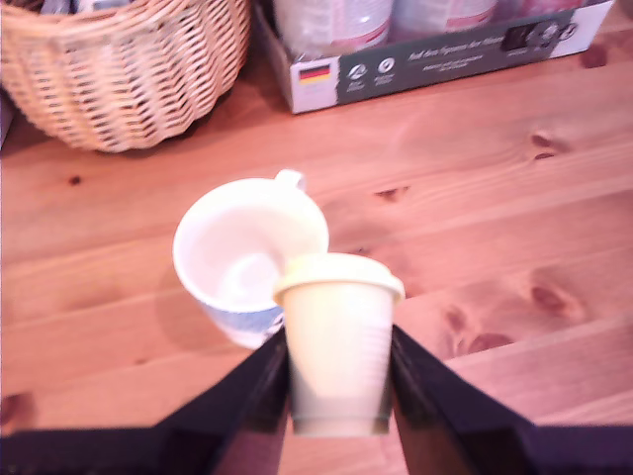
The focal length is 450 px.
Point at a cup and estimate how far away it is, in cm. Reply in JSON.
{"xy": [235, 239], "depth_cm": 29.8}
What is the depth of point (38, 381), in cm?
28.3
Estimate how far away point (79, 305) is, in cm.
31.0
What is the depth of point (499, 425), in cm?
7.8
